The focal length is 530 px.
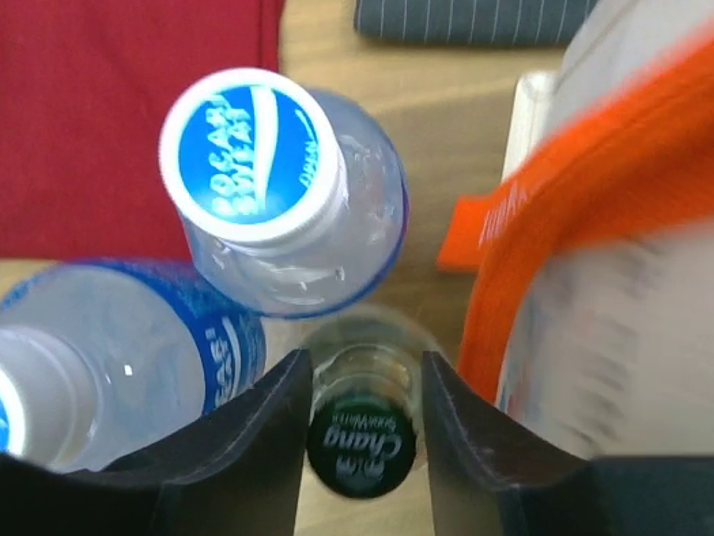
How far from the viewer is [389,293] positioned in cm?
29.6

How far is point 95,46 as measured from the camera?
0.941ft

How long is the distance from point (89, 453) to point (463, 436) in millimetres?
83

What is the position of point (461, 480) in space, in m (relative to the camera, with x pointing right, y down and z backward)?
(0.013, 0.026, -0.064)

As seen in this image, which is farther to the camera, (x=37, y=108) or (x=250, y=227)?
(x=37, y=108)

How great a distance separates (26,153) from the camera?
28.3cm

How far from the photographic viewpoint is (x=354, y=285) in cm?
13.2

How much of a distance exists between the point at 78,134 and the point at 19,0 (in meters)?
0.08

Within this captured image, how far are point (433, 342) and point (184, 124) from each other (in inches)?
8.80

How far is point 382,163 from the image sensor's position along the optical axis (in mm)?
128

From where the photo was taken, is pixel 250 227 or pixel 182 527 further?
pixel 250 227

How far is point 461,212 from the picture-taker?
0.960 ft

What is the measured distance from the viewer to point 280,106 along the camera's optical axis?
91 mm

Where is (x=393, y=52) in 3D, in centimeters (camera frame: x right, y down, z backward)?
(2.1, -11.9, -30.1)

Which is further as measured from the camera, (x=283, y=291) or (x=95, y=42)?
(x=95, y=42)

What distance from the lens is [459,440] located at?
0.273 feet

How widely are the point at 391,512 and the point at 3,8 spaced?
336mm

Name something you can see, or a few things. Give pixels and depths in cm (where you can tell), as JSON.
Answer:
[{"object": "orange handle", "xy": [603, 169]}, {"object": "dark-capped bottle", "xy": [362, 441], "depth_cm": 12.7}]
